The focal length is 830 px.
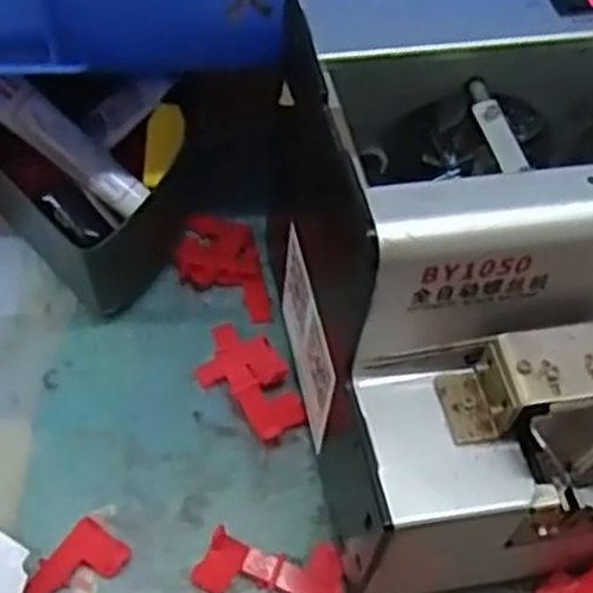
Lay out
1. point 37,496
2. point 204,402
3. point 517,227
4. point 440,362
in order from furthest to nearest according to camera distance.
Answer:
point 204,402 → point 37,496 → point 440,362 → point 517,227

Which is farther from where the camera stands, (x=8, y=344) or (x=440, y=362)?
(x=8, y=344)

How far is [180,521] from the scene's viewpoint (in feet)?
1.084

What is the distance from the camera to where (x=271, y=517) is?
33.4 centimetres

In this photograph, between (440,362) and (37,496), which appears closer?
(440,362)

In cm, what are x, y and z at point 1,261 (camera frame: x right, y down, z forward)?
(-14.4, -1.7, 40.1)

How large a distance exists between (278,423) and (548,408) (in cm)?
12.7

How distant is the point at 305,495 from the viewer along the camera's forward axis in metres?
0.341

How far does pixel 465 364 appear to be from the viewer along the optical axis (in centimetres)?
28.4

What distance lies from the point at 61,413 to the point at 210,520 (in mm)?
81

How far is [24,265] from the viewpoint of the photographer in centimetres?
40.1

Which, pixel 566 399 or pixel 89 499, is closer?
pixel 566 399

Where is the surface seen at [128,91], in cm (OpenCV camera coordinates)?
(-8.4, -10.2, 41.5)

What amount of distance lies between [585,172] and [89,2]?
0.617ft

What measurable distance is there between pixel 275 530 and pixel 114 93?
0.748ft

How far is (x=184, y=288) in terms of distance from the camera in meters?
0.399

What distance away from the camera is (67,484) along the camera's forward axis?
33.3 centimetres

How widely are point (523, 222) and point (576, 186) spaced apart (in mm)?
24

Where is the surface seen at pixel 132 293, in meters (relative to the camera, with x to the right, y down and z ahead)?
(-0.077, -0.001, 0.388)

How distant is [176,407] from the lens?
361 mm

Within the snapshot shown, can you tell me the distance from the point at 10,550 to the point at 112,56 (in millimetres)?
194

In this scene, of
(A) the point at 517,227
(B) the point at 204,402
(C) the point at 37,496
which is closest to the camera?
(A) the point at 517,227

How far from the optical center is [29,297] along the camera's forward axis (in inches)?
15.29
